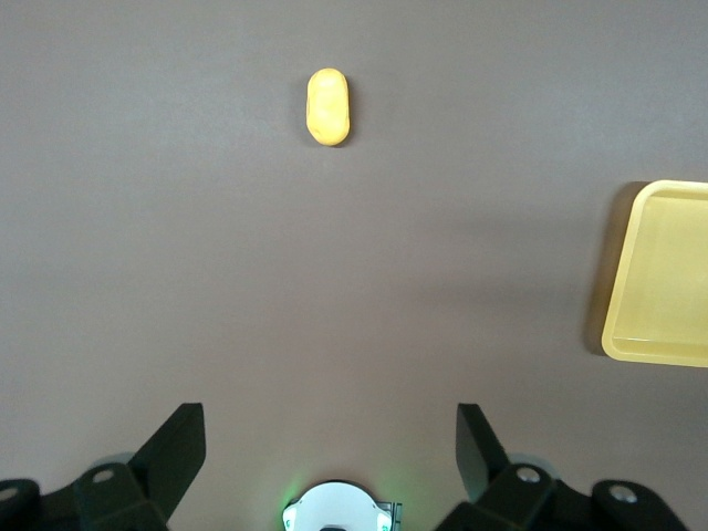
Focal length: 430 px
how far between the surface at [187, 31] and the potato at [329, 106]
(in cm)
21.3 centimeters.

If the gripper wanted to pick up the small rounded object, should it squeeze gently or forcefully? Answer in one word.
Gently

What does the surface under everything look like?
Plain, smooth and grey

Is the surface at [446, 214] nearer to the point the photo was taken from than the surface at [115, 399]? True or false?
True.

Measured from the camera, is the potato at [329, 106] farther than the surface at [511, 454]? True or false?
False.

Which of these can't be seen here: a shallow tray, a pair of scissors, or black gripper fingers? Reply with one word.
Scissors

